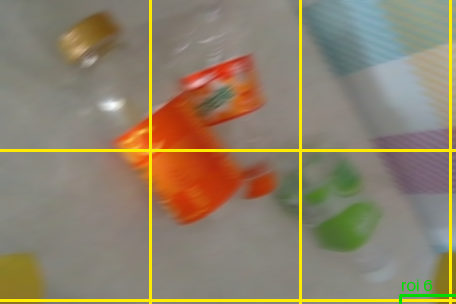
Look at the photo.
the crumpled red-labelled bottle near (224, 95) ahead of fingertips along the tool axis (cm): 19.9
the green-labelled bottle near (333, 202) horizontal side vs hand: right
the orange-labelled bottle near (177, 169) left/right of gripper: left
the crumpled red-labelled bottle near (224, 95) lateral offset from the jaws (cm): left 0.7
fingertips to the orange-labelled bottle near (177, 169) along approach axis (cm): 14.7
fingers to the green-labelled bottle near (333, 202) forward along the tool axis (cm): 19.9
